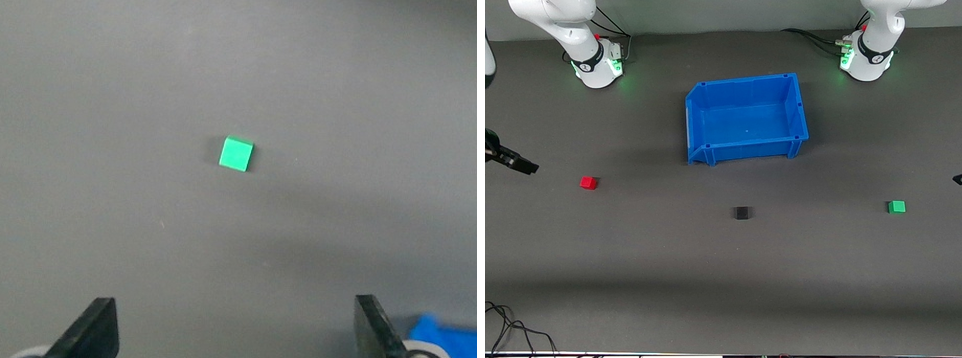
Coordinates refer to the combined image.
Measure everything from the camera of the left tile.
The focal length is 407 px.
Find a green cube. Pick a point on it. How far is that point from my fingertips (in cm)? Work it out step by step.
Where the fingertips would meet: at (237, 323), depth ≈ 16.4 cm
Green cube: at (235, 155), depth ≈ 54.3 cm
Ahead = object depth - fingertip depth = 54.3 - 16.4 = 37.9 cm
Right of the fingertips ≈ -2.5 cm
Down from the fingertips ≈ -8.2 cm
Total distance = √(ahead² + right² + down²) = √(37.9² + (-2.5)² + (-8.2)²) = 38.9 cm
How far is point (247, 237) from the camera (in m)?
0.585
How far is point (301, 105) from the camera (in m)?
0.545
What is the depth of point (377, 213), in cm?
57.4
